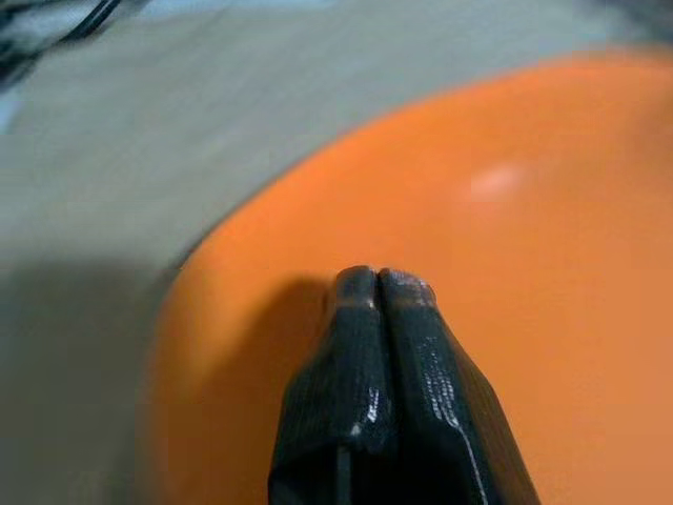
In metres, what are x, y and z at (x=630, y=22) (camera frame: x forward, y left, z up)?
(0.262, -0.179, 0.142)

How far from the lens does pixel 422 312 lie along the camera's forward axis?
7.2cm

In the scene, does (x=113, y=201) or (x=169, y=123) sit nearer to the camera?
(x=113, y=201)

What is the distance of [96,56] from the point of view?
0.27m

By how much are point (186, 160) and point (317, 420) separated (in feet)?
0.53

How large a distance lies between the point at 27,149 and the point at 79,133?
0.03m

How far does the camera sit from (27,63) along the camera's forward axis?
0.26m

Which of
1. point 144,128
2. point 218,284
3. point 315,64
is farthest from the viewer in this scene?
point 315,64

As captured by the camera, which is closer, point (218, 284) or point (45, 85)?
point (218, 284)

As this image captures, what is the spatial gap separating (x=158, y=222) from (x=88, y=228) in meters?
0.03

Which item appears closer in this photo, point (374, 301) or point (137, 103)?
point (374, 301)

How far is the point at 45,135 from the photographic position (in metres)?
0.22

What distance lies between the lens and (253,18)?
296mm

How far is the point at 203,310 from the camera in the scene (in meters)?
0.10

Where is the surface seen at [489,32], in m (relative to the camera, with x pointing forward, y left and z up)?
(0.262, -0.092, 0.136)

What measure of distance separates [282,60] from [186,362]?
8.21 inches

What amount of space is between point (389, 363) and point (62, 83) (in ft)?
0.91

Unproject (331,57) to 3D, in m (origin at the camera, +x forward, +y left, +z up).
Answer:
(0.250, 0.005, 0.115)

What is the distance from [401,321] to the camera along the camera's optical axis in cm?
7.1

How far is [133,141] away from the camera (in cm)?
20.6

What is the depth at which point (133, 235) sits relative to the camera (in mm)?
164

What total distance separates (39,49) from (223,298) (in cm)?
26.3

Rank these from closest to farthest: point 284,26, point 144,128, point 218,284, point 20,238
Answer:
point 218,284
point 20,238
point 144,128
point 284,26
